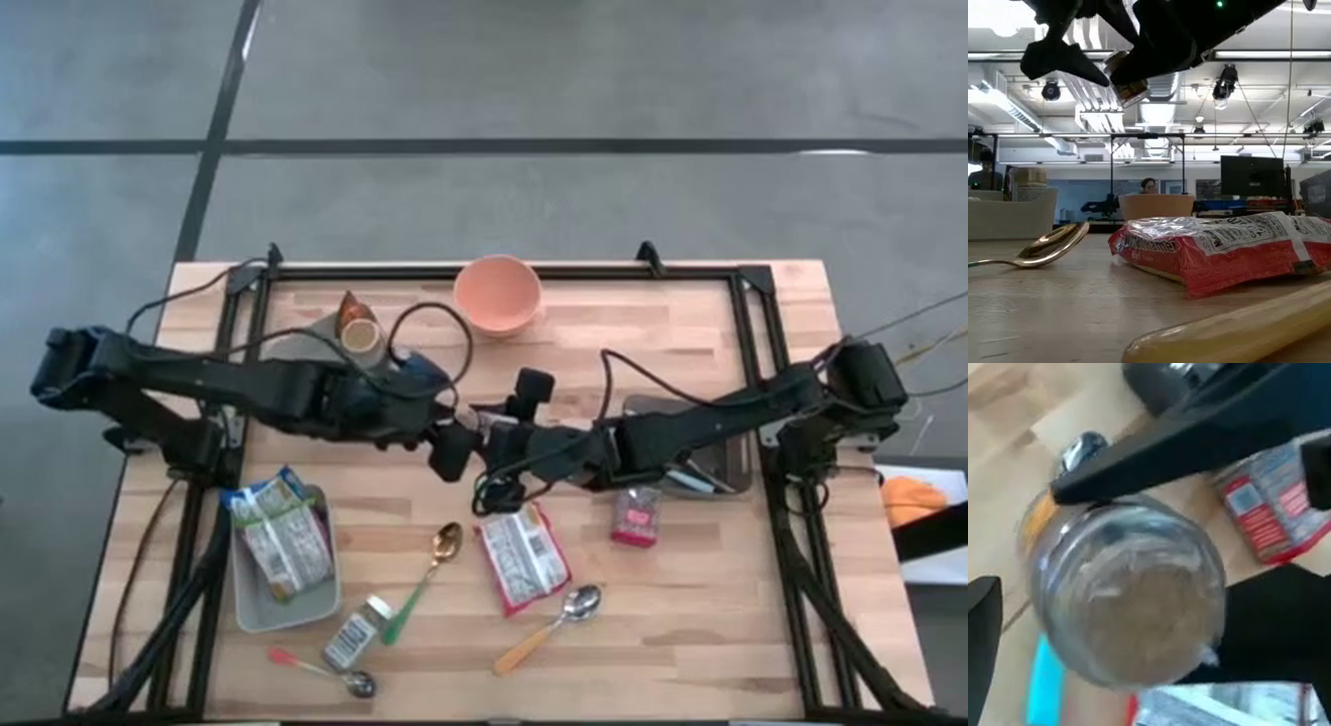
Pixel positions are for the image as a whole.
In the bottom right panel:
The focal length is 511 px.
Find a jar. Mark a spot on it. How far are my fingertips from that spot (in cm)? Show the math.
Where the fingertips would meet: at (1150, 595), depth ≈ 11.0 cm
Jar: at (1127, 591), depth ≈ 9.1 cm
Ahead = object depth − fingertip depth = 9.1 − 11.0 = -1.9 cm
Right of the fingertips ≈ -0.6 cm
Down from the fingertips ≈ -0.4 cm
Total distance = √(ahead² + right² + down²) = √((-1.9)² + (-0.6)² + (-0.4)²) = 2.0 cm
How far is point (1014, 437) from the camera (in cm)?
35.2
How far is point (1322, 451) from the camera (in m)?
0.155
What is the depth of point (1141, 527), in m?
0.096
